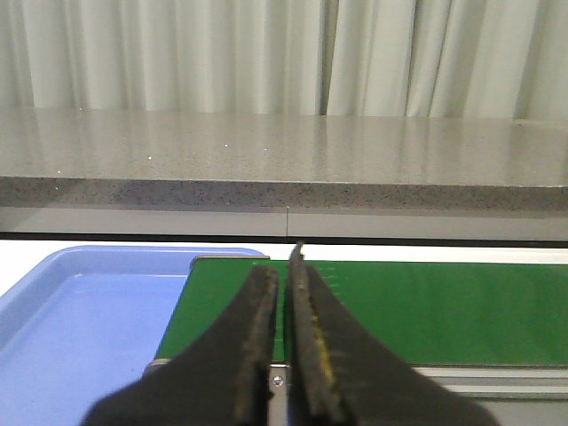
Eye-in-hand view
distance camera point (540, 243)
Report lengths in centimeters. Approx. 61.5 centimeters.
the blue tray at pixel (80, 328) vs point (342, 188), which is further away Point (342, 188).
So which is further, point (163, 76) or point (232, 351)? Point (163, 76).
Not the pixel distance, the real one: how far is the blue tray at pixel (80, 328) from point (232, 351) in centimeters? Approx. 42.7 centimeters.
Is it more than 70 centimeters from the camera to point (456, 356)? Nope.
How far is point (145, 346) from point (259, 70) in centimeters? Approx. 76.3 centimeters.
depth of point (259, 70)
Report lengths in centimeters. Approx. 103.5 centimeters.
